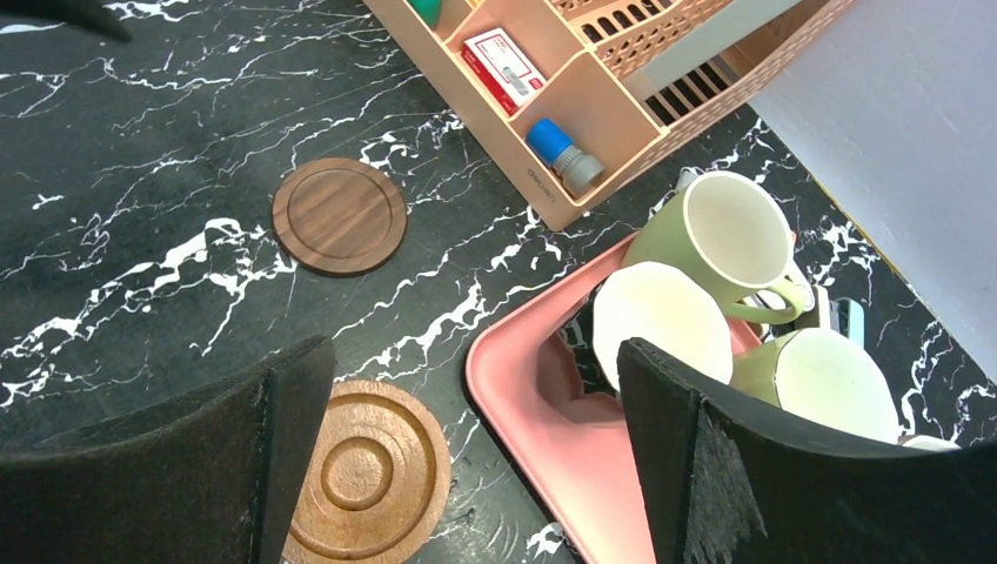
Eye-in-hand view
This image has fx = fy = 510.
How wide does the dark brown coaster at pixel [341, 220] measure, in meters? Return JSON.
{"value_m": 0.087}
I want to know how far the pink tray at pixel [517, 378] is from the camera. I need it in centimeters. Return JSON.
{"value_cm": 34.7}
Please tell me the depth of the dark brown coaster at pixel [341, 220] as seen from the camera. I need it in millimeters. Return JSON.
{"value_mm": 348}
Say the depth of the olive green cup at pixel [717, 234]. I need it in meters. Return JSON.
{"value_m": 0.347}
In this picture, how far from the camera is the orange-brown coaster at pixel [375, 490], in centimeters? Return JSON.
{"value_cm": 29.6}
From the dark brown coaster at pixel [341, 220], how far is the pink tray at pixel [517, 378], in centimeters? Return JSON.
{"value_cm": 16.2}
